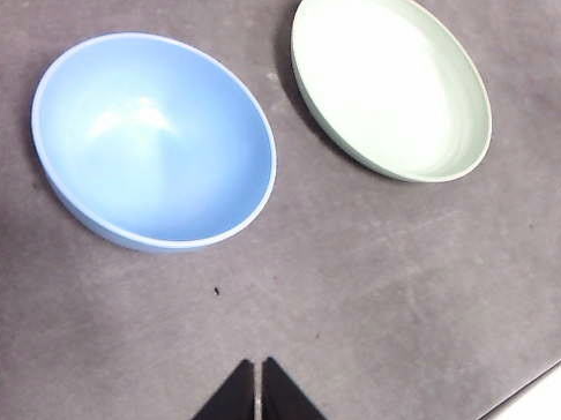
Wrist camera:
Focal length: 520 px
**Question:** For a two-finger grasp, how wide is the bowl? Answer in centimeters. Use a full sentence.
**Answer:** Edge to edge, the bowl spans 13.9 cm.

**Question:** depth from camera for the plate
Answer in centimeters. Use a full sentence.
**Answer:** The camera is separated from the plate by 47.3 cm.

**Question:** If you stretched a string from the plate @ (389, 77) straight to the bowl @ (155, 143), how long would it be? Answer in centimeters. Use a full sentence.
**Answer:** A string stretched from the plate to the bowl would measure 24.3 cm.

